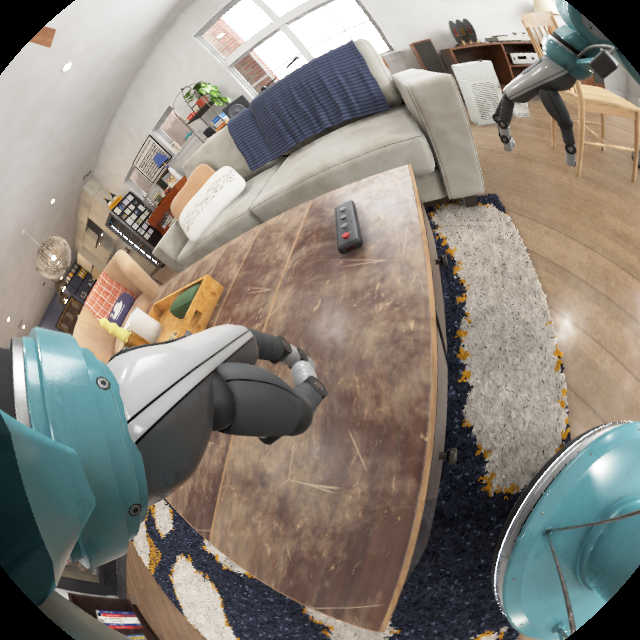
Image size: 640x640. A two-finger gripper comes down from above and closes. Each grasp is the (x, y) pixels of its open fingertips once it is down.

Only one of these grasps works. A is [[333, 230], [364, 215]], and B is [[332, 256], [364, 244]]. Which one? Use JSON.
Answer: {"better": "A", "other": "off_balance"}

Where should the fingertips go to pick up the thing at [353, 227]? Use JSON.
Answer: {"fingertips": [[334, 232], [364, 218]]}

